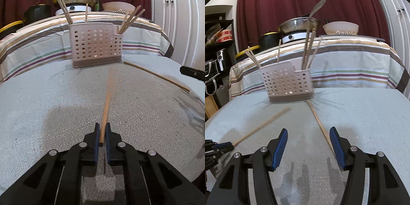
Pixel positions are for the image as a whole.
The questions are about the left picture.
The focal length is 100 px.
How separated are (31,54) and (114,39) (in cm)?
42.7

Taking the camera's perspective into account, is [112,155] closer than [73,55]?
Yes

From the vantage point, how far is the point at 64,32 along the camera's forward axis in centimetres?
35.6

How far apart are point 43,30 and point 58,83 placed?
363mm

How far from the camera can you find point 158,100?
177 mm

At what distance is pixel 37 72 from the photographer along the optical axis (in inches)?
11.61

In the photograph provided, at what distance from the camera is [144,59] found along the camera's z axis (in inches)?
14.90

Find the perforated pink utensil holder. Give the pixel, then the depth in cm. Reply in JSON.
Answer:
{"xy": [96, 47], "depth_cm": 27.7}

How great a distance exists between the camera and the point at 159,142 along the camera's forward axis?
0.113 meters

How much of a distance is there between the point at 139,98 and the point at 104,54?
209 millimetres

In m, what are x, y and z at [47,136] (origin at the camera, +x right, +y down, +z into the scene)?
(-0.080, 0.050, 0.119)

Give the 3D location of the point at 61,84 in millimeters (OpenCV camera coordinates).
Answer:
(-101, -43, 220)

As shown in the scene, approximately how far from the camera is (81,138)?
4.79 inches

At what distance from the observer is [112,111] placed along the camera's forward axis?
0.157 metres

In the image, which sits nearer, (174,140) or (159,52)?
(174,140)

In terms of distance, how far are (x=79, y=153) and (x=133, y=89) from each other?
6.92 inches

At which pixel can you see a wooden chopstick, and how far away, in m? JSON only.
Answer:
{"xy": [106, 104], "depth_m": 0.171}

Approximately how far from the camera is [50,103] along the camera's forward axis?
17.1 centimetres

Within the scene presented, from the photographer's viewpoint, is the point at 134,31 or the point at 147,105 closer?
the point at 147,105
